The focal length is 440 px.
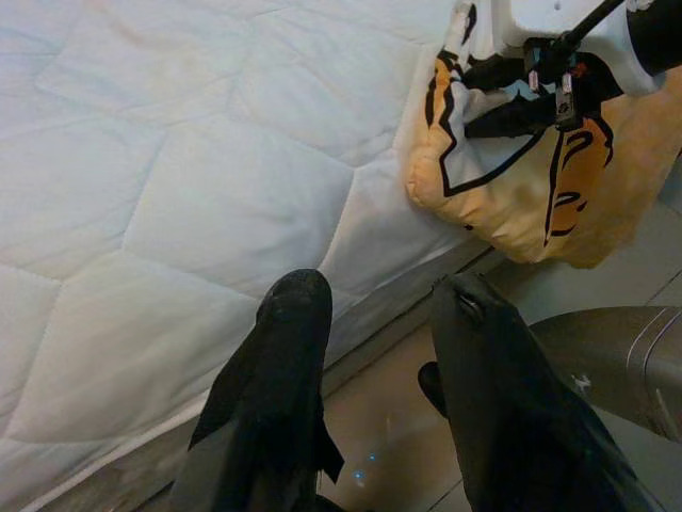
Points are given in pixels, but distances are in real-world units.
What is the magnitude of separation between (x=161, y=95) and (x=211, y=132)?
0.043 metres

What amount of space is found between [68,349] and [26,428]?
4.4 cm

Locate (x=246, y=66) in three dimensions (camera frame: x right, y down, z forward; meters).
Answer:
(-0.066, -0.130, 0.293)

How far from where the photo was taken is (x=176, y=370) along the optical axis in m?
0.261

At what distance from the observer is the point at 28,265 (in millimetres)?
235

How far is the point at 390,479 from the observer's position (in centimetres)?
79.1

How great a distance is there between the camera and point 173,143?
26.8 centimetres

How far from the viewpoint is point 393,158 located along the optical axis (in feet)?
0.978

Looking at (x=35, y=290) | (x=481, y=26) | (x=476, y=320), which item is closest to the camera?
(x=476, y=320)

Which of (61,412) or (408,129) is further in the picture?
(408,129)

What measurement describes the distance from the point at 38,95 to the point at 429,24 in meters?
0.270

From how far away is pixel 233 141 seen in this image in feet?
0.902

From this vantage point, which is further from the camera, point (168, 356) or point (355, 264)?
point (355, 264)

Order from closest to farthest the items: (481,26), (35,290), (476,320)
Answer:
(476,320) < (35,290) < (481,26)

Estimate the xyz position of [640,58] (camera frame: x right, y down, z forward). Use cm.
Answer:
(14.6, -9.8, 21.0)

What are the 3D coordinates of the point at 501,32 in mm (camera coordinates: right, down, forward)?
(76, -109, 207)

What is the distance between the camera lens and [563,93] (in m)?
0.211

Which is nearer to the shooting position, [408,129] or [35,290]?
[35,290]

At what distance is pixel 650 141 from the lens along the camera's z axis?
38.4 centimetres

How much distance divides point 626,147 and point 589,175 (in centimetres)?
3.7

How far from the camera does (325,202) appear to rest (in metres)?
0.285

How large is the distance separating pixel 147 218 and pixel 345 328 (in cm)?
17.9

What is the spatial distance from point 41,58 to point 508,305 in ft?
1.102
